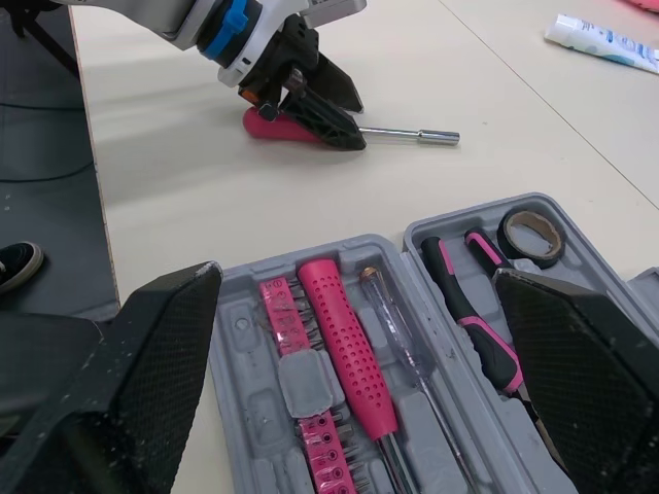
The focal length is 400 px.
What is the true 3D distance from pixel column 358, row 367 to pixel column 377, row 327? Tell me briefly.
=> 3.0cm or so.
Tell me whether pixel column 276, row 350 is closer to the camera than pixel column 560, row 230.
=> yes
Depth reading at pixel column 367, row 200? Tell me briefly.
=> I'd estimate 28.8cm.
